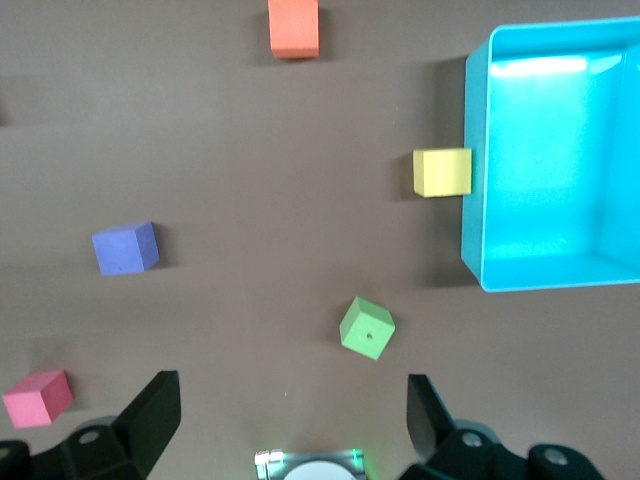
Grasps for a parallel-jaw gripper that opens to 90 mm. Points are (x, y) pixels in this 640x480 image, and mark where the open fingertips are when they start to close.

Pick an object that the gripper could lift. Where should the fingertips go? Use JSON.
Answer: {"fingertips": [[130, 217], [136, 274]]}

